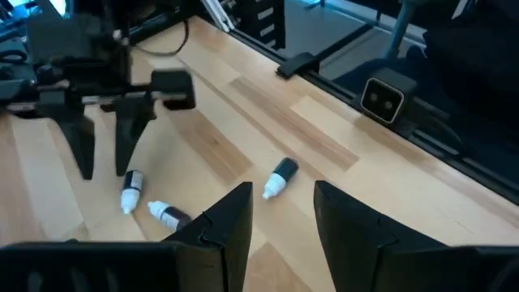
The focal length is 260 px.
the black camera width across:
1.8 inches.
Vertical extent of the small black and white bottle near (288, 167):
0.7 inches.
